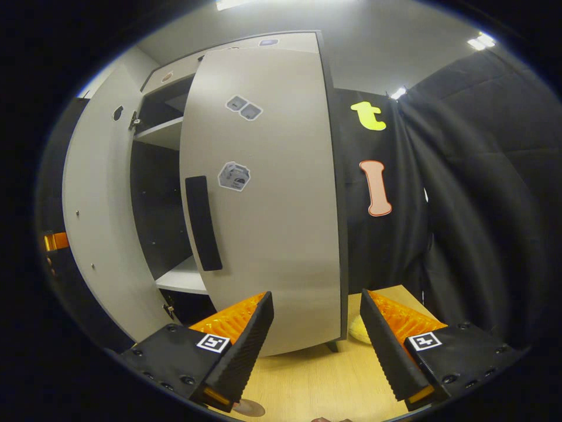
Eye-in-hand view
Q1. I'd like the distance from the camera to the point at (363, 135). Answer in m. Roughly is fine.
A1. ~0.88 metres

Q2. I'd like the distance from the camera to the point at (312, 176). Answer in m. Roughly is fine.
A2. ~0.29 metres

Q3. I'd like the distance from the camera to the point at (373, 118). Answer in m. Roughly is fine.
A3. ~0.90 metres

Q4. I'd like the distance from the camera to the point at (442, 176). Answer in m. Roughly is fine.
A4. ~0.66 metres

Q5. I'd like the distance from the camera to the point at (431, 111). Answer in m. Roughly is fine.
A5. ~0.61 metres

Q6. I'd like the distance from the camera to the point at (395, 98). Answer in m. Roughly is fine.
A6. ~0.91 metres

